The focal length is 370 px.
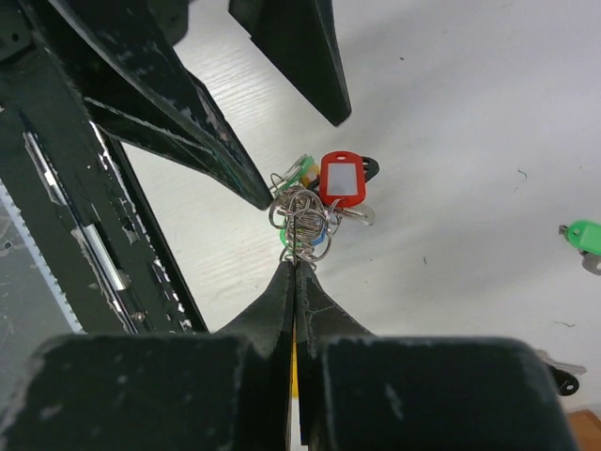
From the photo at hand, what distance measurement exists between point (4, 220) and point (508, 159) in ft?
1.512

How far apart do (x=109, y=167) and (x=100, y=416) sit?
0.346 meters

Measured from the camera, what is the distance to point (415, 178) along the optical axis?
0.297 metres

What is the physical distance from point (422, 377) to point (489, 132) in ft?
0.973

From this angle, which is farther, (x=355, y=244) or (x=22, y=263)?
(x=22, y=263)

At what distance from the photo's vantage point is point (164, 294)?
353 millimetres

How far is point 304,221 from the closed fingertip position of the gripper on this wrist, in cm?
2.4

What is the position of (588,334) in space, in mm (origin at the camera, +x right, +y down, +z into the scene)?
(243, 91, 306)

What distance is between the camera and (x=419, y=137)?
28.9cm

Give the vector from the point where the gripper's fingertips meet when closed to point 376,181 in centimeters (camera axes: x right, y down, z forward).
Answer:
(6.4, -5.4, 15.2)

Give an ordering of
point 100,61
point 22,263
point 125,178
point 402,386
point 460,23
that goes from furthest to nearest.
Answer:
point 22,263 > point 125,178 > point 460,23 > point 100,61 > point 402,386

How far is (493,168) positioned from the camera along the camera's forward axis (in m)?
0.287

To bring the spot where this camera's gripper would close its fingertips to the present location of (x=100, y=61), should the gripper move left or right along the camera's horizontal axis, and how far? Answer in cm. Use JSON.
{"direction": "left", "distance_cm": 6.6}

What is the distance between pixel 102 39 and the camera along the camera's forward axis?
90 mm

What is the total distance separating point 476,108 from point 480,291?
0.151 m

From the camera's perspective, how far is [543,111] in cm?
27.2

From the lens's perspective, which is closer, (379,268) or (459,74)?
(459,74)

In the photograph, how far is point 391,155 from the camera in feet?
0.969

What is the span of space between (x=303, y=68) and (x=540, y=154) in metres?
0.217

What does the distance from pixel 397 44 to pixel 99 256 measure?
324mm

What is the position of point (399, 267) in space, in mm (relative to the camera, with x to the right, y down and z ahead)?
(85, 35, 316)

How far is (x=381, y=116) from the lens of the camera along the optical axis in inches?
11.39

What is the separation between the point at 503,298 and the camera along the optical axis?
30.9cm

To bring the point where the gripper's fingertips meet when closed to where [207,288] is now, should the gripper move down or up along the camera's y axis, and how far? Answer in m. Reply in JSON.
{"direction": "down", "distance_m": 0.042}

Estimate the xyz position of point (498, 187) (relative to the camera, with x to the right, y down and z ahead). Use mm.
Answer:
(157, -31, 290)

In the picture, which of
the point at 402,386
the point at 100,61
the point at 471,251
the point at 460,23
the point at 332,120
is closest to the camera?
the point at 402,386

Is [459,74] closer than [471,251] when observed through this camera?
Yes
